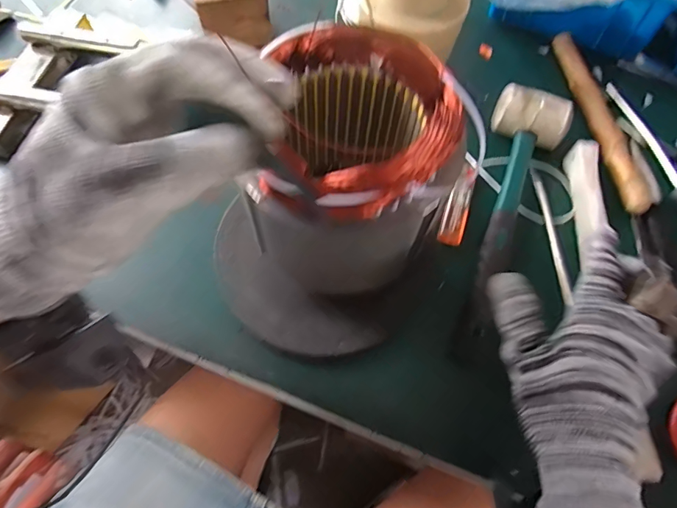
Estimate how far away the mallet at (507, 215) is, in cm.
41.2
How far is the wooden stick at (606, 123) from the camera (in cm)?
48.0
